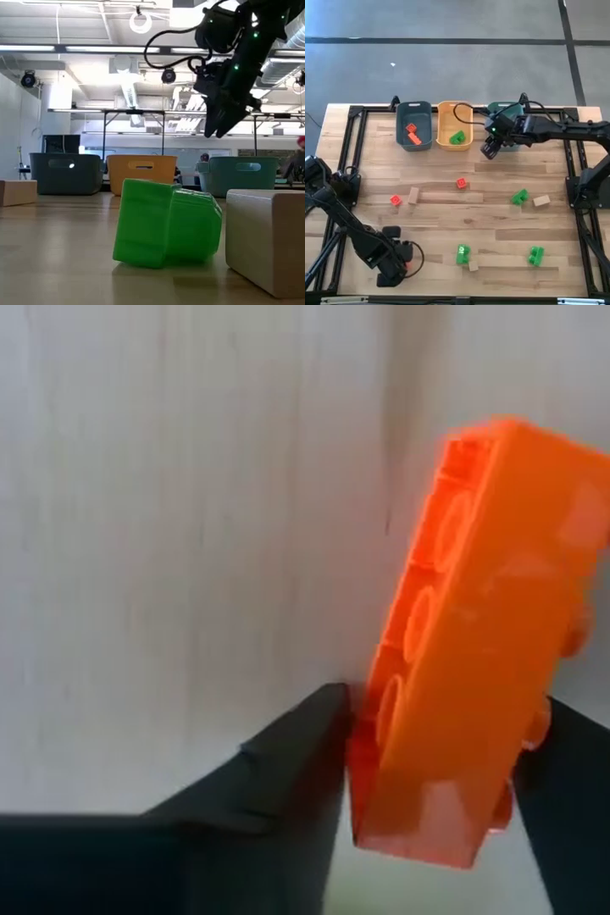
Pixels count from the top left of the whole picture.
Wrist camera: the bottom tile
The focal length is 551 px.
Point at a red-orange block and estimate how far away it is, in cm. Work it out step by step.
Pixel: (490, 646)
Edge pixels: (412, 859), (553, 433)
Span in the image = √((553 - 412)² + (859 - 433)²) = 449 px
Actual span ≈ 6.2 cm
Distance from the camera = focal length · actual span / span in the image = 551 · 6.2 / 449 = 7.6 cm
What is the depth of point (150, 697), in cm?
10.4
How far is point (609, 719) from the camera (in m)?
0.113
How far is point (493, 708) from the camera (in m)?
0.075
